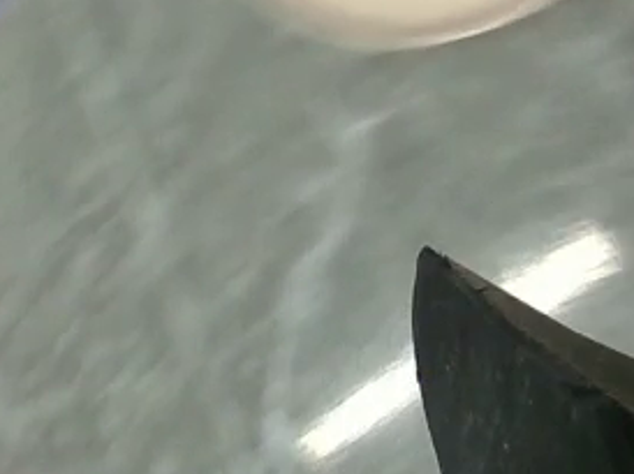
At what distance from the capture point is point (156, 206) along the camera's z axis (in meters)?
0.438

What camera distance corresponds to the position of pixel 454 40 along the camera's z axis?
0.349 meters

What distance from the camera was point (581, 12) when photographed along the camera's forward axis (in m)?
0.325

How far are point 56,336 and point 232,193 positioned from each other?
148 mm

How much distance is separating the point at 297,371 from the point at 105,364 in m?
0.119

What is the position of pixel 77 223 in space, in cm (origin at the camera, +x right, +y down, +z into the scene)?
(-12.6, -0.7, 46.8)

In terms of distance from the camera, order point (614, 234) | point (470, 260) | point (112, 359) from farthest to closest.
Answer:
1. point (112, 359)
2. point (470, 260)
3. point (614, 234)

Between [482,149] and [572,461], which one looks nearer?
[572,461]

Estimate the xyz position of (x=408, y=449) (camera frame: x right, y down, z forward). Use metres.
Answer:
(0.035, 0.085, 0.386)

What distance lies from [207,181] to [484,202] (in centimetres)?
13.1

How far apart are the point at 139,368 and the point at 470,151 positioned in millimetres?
206

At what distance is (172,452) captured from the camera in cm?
45.4

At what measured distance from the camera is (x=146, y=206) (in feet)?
1.445

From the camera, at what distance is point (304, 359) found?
1.331ft

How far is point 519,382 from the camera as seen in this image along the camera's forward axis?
0.106m

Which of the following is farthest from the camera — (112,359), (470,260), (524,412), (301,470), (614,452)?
(112,359)

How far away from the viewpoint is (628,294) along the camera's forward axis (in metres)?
0.332

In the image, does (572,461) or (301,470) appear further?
(301,470)

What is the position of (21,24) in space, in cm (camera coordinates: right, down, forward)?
(-16.0, -11.5, 47.1)

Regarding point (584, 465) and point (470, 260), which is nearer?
point (584, 465)

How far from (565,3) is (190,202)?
187mm

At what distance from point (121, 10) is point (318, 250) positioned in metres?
0.155

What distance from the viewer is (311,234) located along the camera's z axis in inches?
15.54
